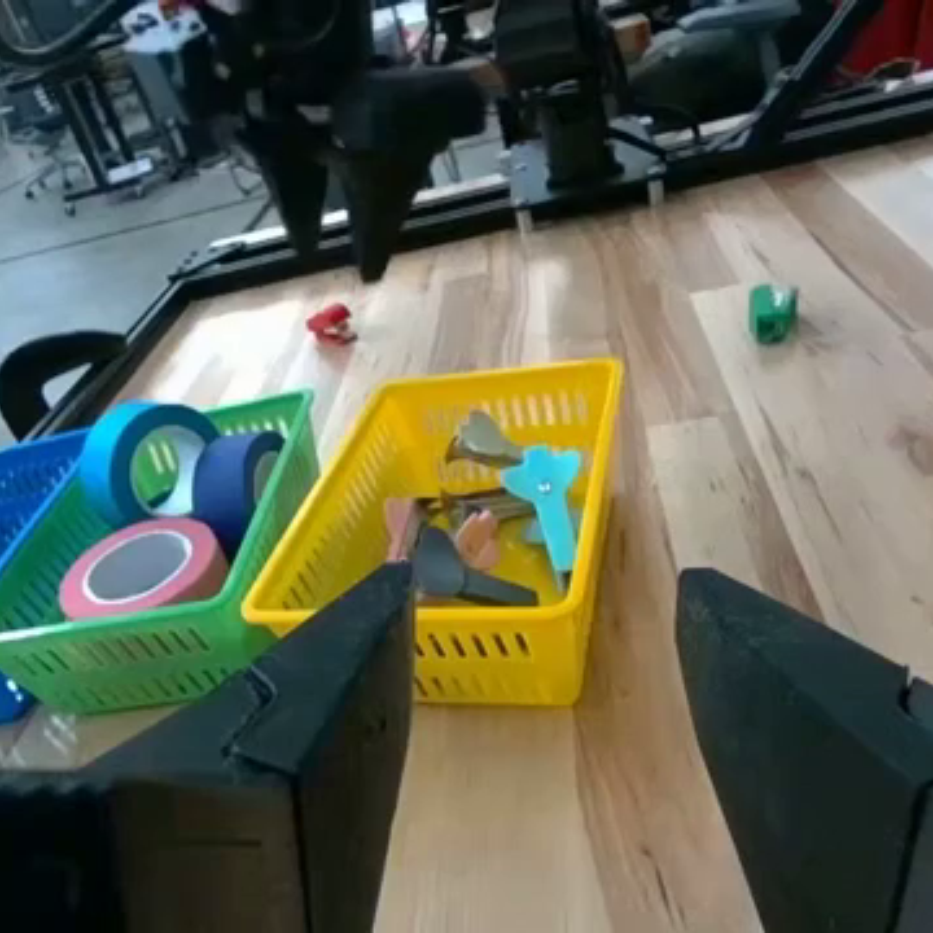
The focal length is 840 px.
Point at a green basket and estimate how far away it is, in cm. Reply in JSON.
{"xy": [149, 659], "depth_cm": 30.1}
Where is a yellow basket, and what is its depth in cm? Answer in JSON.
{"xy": [501, 656], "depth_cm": 26.9}
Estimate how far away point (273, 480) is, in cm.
35.0
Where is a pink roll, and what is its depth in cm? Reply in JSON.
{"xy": [154, 568], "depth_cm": 32.8}
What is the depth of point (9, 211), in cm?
469.1
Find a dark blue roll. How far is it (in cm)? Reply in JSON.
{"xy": [242, 454], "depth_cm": 36.0}
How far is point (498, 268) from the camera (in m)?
0.647
